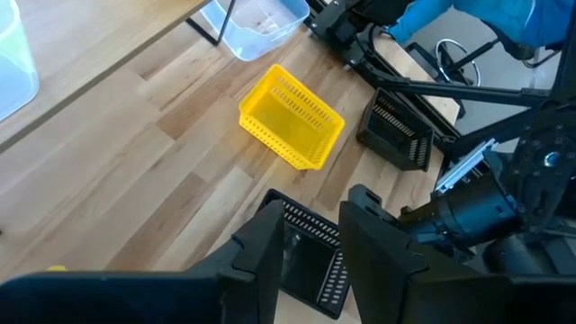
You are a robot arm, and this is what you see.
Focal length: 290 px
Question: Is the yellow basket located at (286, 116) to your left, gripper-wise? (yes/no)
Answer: Yes.

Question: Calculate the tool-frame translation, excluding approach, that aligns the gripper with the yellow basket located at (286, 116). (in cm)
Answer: Left 1.8 cm / down 4.1 cm.

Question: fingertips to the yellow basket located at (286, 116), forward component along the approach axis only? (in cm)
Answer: 41.8 cm.

